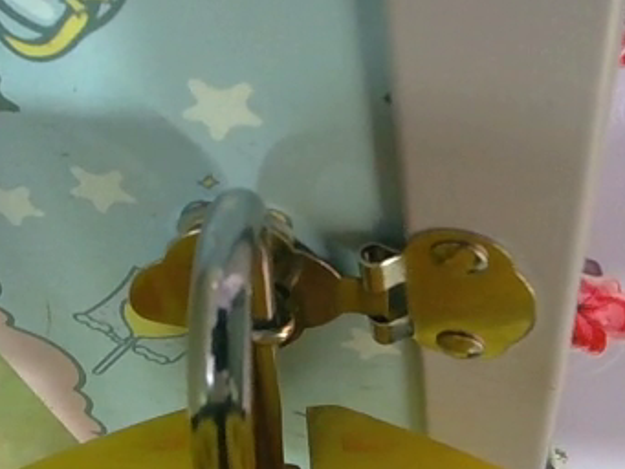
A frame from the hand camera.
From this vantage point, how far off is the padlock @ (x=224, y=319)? 6.4 centimetres.
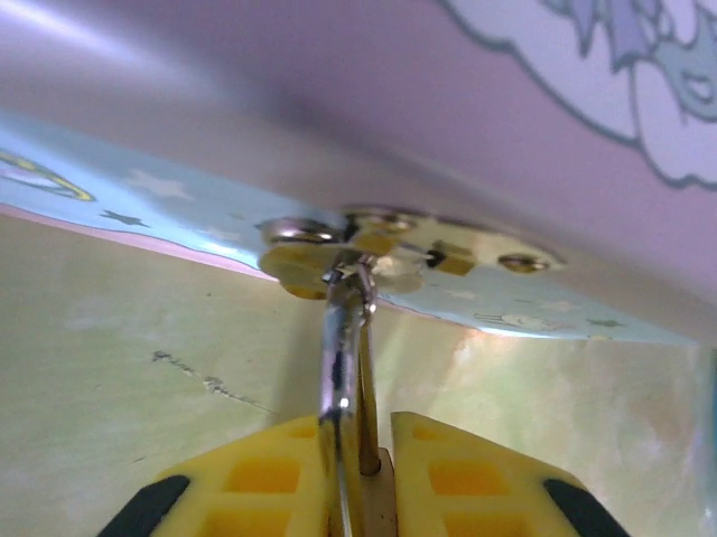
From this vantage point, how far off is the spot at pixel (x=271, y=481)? 7.1 centimetres.
